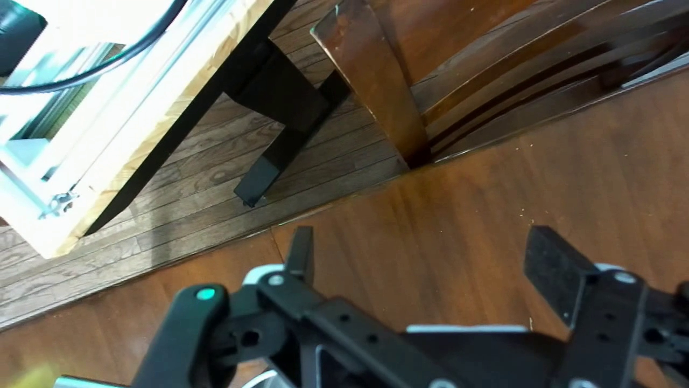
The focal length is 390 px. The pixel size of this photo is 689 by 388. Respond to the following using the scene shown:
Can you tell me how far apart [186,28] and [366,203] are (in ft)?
0.83

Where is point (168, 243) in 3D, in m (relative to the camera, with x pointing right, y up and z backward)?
(-0.607, -0.163, -1.345)

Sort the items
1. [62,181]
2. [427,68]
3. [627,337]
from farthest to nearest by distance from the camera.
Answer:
[62,181] → [427,68] → [627,337]

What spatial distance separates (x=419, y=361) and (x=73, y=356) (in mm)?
542

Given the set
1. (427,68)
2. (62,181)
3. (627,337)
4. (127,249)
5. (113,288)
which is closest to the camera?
(627,337)

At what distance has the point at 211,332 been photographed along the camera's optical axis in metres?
0.09

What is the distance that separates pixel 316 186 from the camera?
1270 mm

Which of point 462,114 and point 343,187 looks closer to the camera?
point 462,114

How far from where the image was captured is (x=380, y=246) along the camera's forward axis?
42.2 centimetres

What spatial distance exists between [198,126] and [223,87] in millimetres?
832

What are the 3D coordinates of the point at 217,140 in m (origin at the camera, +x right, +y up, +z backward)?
(-0.420, 0.179, -1.281)

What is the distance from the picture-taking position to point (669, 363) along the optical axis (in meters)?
0.11

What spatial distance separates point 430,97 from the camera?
0.35 m

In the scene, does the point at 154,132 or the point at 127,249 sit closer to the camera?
the point at 154,132

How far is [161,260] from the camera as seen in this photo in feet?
4.44

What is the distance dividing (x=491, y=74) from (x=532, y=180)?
0.12m

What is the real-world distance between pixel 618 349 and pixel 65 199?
0.49m

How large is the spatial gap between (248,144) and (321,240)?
91.7cm

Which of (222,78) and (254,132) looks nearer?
(222,78)

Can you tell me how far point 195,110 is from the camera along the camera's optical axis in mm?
492

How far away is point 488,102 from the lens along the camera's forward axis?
1.476 ft

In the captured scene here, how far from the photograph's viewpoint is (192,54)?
410mm

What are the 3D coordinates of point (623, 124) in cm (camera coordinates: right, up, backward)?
(26.9, 7.0, -38.6)
